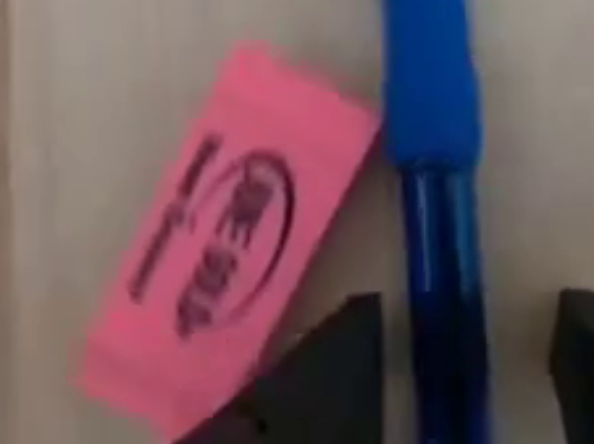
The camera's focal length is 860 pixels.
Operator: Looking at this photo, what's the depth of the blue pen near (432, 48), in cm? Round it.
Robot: about 9 centimeters
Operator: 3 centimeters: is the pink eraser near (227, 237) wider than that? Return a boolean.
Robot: false
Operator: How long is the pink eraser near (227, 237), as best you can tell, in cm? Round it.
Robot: about 4 centimeters
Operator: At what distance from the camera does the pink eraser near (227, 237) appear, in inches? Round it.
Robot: about 4 inches
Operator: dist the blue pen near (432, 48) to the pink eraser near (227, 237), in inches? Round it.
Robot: about 1 inch
